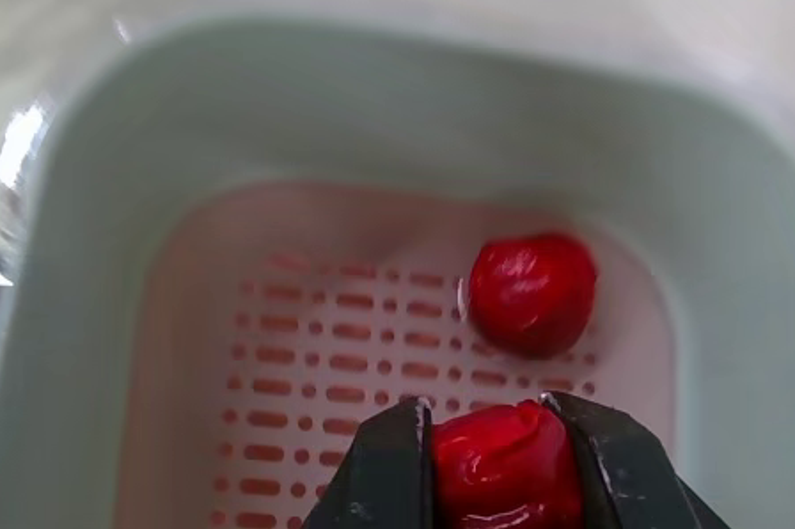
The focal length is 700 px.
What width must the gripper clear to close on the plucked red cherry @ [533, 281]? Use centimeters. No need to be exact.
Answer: 3
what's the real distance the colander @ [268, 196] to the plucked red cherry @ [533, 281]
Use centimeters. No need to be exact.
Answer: 7
